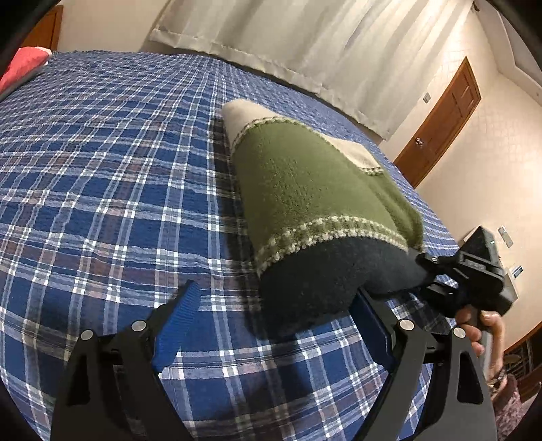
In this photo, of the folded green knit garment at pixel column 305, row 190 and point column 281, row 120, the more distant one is point column 281, row 120.
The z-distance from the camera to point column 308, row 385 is 98 mm.
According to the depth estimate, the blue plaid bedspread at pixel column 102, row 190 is 119 mm from the camera.
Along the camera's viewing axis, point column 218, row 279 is 125 mm out.
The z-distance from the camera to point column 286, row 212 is 115 mm.
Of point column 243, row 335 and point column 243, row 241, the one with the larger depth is point column 243, row 241.
